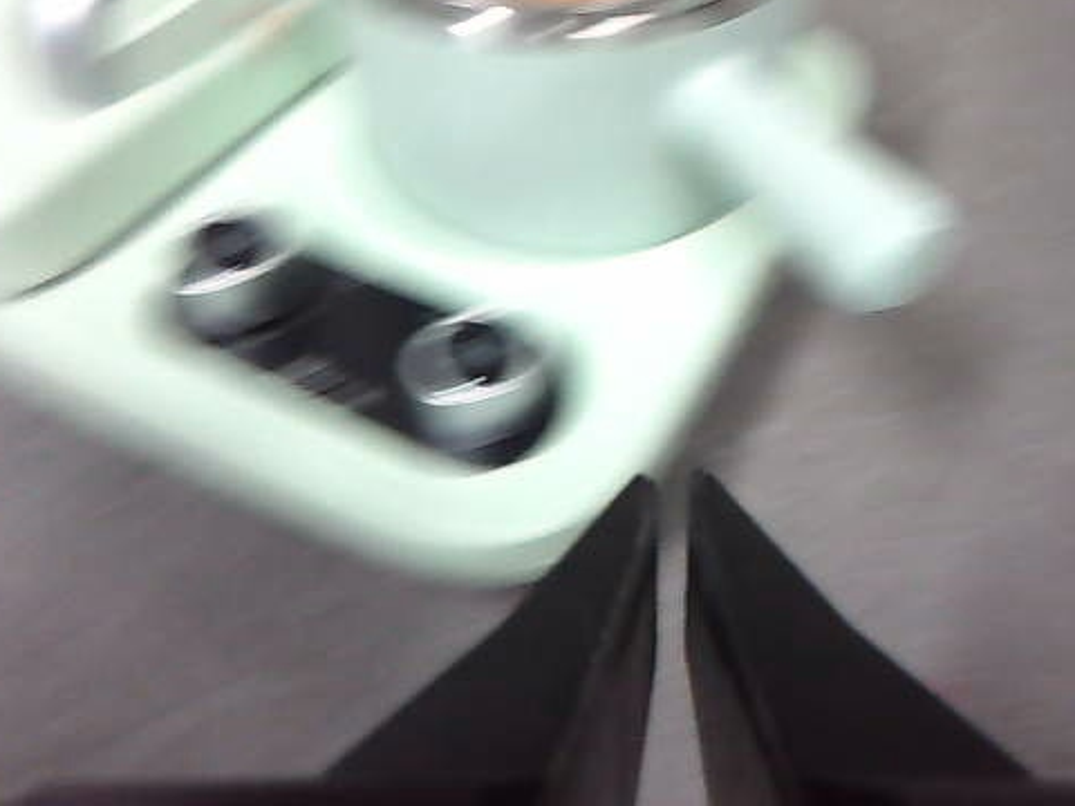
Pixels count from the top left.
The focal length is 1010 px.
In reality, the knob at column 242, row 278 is 3.6 centimetres wide.
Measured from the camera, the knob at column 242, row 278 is 28.6 centimetres away.
